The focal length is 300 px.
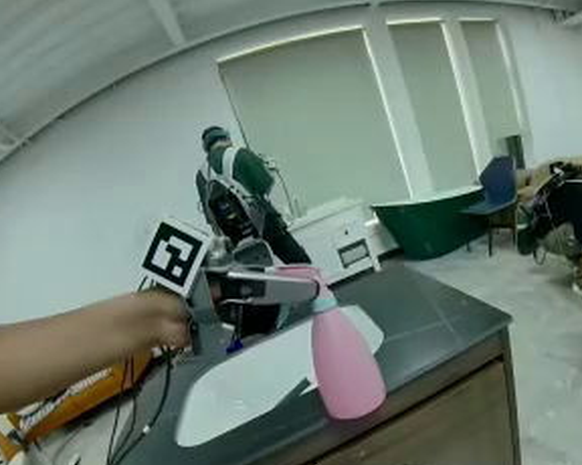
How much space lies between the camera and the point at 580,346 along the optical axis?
99.7 centimetres

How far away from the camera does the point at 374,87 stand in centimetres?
358.8

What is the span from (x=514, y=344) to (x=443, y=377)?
134.0 centimetres

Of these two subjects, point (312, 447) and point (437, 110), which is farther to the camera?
point (437, 110)

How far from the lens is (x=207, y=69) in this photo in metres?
3.41

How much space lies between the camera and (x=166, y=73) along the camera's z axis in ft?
11.10

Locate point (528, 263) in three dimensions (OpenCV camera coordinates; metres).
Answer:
(1.953, 0.173, 2.051)

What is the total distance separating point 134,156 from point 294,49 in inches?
79.92

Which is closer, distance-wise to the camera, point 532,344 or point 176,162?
point 532,344

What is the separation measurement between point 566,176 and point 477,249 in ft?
5.38

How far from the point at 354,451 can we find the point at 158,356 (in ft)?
12.14

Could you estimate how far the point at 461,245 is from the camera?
306.5 centimetres

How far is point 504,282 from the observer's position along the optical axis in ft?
6.43

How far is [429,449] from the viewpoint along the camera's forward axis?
429 mm

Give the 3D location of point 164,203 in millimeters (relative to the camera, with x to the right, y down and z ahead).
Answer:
(-1357, -339, 3493)

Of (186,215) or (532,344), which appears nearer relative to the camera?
(532,344)

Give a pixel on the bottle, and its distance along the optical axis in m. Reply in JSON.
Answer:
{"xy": [350, 364], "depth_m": 0.366}

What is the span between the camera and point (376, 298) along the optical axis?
0.73 metres
